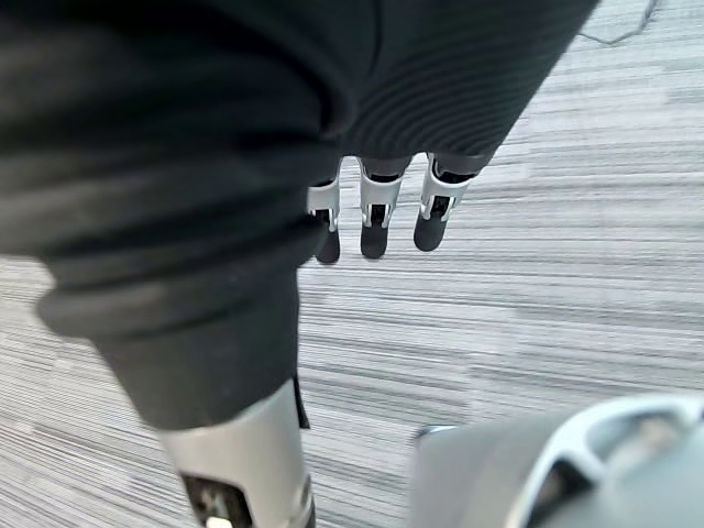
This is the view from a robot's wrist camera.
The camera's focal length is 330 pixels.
Prompt: How far from the camera would you say the spot at pixel column 144, row 484 is?
Response: 23.4 inches

Prompt: How far from the camera would you say the spot at pixel column 237, row 79 is?
Response: 1.8 inches

Prompt: How far from the camera would you say the spot at pixel column 149, row 468 is?
Response: 23.6 inches

Prompt: How far from the camera would you say the spot at pixel column 256, row 385 is?
Response: 2.7 inches

Prompt: How far from the camera would you say the spot at pixel column 130, row 510 is?
Response: 23.1 inches

Prompt: How far from the camera would you say the spot at pixel column 509, row 310 is?
Response: 19.1 inches

Prompt: Need depth of the spot at pixel column 240, row 122 from the camera.
Response: 1.9 inches

Prompt: Measure how far the spot at pixel column 144, row 484 and the spot at pixel column 130, row 510 are from each other.
Response: 2.0 inches

